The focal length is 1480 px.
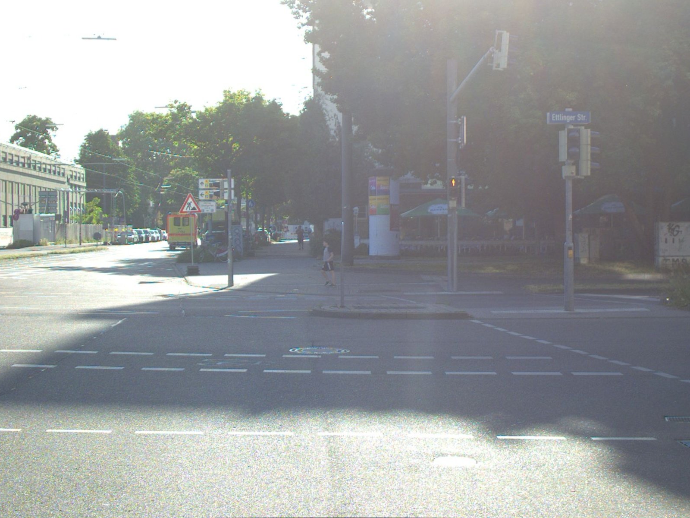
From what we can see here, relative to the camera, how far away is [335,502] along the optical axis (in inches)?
342

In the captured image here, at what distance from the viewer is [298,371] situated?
1655cm

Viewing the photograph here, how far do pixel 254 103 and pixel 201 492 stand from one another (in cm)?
6835

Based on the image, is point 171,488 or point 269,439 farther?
point 269,439

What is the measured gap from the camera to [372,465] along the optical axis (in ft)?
33.2

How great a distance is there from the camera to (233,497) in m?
8.74

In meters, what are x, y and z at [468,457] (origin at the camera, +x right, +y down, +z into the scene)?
(0.88, 1.40, 10.52)

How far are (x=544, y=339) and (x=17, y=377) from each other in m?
8.22

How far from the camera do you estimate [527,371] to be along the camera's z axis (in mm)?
16758

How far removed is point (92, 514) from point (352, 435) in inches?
141

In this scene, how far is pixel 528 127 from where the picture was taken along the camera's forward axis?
145 ft

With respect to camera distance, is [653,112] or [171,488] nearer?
[171,488]

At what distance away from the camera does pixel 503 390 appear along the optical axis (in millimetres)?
15033

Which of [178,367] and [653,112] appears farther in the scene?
[653,112]

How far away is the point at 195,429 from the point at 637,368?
23.2ft

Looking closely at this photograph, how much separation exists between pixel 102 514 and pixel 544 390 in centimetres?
744

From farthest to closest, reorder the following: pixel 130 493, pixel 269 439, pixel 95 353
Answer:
pixel 95 353 > pixel 269 439 > pixel 130 493

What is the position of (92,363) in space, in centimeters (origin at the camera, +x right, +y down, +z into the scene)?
(-289, 119, 1693)

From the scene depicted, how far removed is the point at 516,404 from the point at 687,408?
5.15 feet

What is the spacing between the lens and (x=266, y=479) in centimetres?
950

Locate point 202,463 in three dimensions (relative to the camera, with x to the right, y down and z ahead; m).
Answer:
(-0.98, 1.40, 10.15)

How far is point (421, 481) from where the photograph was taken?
9.50 meters

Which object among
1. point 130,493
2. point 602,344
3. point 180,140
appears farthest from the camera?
point 180,140
